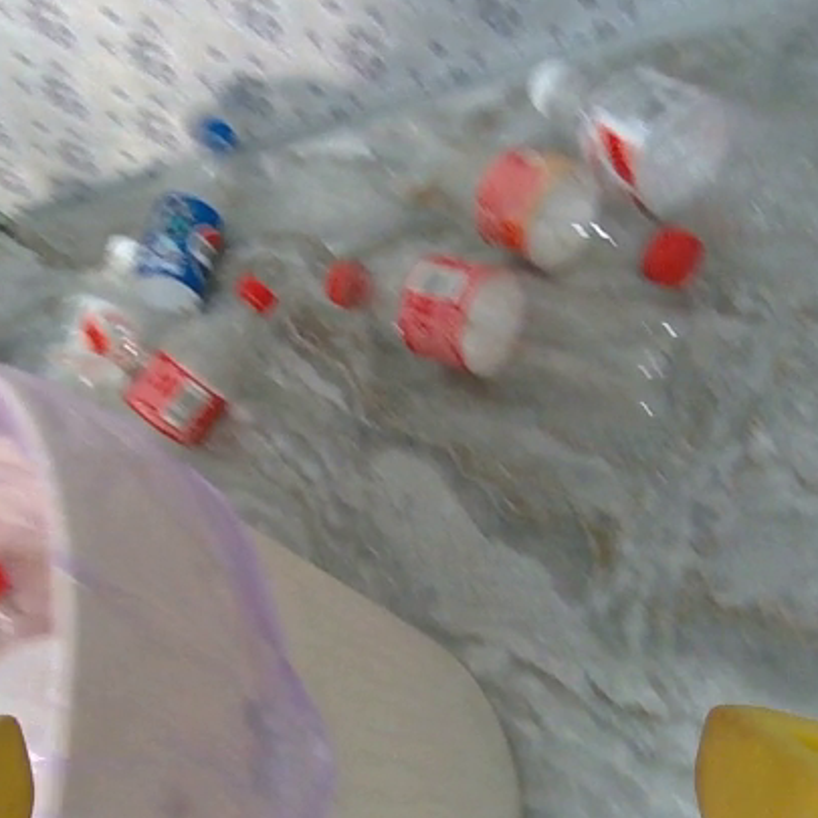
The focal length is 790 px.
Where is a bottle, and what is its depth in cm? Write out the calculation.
Pixel: (207, 358)
Endpoints: (176, 329), (243, 381)
Apparent size = sqrt((243 - 176)^2 + (381 - 329)^2) = 85 px
Actual size ≈ 6.6 cm
Depth = focal length * actual size / apparent size = 790 * 6.6 / 85 = 61.3 cm
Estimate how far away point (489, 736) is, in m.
0.37
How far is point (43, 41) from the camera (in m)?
0.67
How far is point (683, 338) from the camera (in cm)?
43.0
